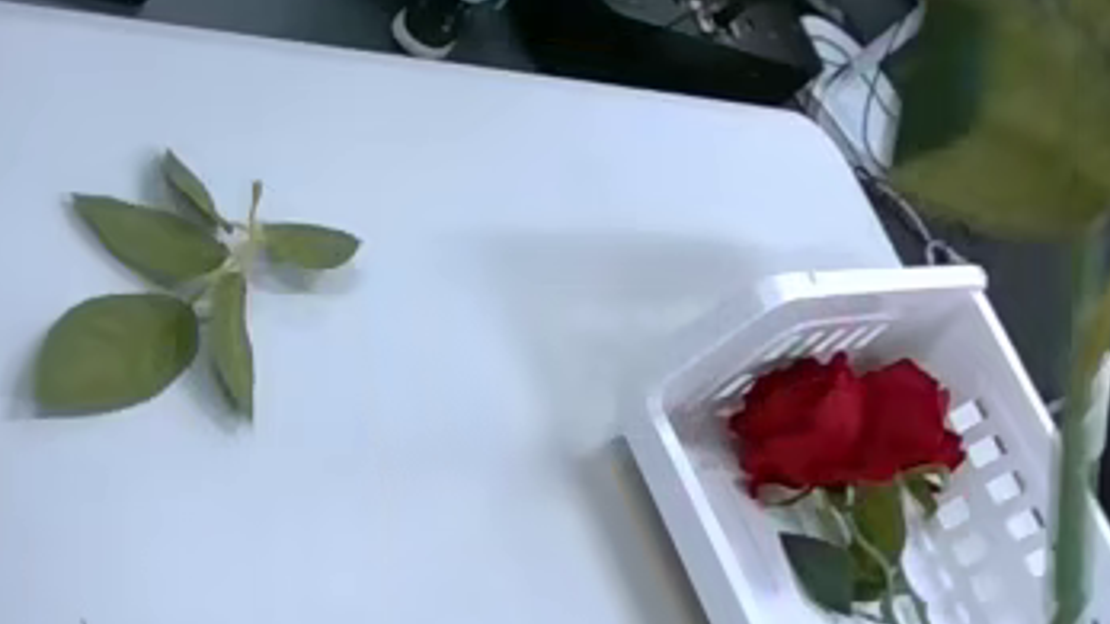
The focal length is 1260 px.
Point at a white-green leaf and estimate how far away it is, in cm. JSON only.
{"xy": [97, 353], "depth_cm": 45.5}
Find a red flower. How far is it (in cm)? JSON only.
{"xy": [801, 427], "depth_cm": 66.4}
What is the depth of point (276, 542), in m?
0.469
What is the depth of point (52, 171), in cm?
48.3
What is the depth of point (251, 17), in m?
1.694
